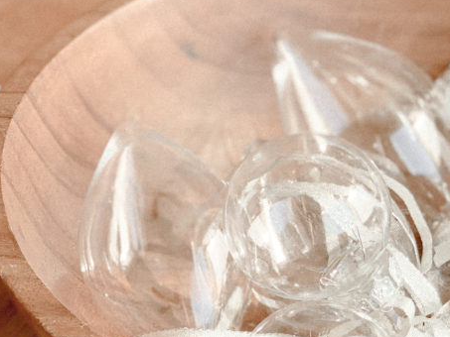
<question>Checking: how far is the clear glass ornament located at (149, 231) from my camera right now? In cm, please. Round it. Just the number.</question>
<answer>61</answer>
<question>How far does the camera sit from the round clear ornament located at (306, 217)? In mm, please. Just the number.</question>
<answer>562</answer>
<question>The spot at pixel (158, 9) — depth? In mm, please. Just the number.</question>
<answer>645</answer>
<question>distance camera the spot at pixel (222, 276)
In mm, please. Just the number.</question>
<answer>592</answer>
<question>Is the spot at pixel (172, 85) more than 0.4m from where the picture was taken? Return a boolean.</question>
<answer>True</answer>
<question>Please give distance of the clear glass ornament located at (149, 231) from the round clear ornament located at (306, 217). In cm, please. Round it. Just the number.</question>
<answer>7</answer>
